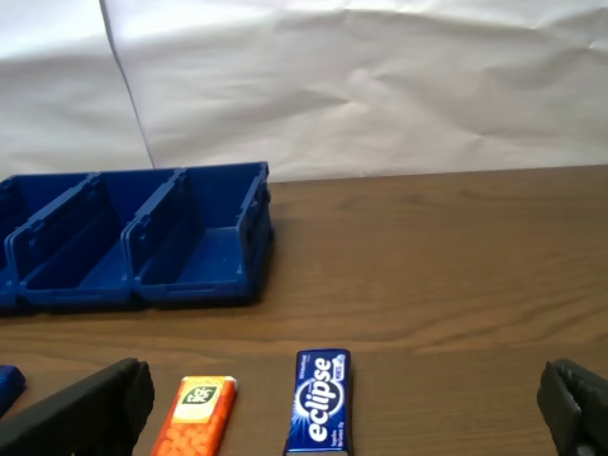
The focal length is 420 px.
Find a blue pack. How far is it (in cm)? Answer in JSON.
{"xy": [321, 409], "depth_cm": 25.9}
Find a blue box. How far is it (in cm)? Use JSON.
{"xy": [199, 232], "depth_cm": 48.4}
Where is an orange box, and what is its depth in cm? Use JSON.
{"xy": [194, 426], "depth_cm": 25.8}
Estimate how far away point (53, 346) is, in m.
0.350
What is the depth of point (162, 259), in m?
0.390
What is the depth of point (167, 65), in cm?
53.4
